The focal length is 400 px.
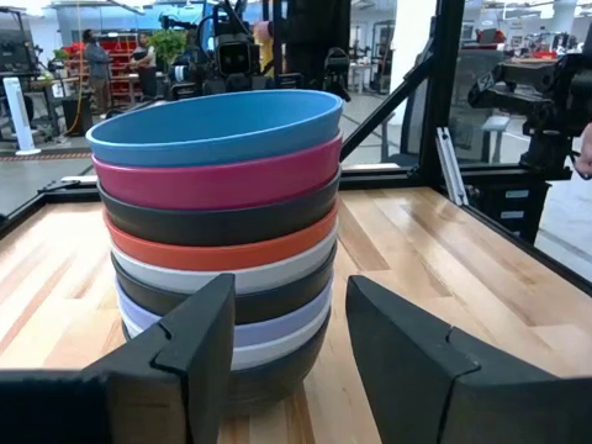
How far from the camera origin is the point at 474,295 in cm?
44.2

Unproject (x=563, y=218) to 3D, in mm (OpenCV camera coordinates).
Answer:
(1910, -21, 3023)

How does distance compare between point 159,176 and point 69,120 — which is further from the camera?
point 69,120

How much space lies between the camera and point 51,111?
16.425ft

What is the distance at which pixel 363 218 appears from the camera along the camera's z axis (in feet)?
2.112

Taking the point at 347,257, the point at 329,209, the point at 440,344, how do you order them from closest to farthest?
the point at 440,344 → the point at 329,209 → the point at 347,257

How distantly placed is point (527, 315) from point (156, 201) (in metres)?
0.385

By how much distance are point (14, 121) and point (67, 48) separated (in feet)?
3.803

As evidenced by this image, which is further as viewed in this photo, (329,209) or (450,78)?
(450,78)

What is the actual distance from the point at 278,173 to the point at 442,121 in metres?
0.648

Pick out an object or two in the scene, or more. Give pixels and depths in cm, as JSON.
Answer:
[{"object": "bowls", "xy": [222, 234], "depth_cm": 18.7}]

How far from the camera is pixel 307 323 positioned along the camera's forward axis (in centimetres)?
23.2

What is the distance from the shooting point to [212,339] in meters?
0.075

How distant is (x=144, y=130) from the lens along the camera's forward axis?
272mm

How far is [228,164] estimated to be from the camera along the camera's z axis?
0.175 meters

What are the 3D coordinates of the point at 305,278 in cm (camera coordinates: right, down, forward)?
(0.4, 3.0, 21.7)

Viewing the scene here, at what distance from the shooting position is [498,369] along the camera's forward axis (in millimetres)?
62

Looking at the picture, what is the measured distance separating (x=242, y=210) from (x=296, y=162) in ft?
0.113
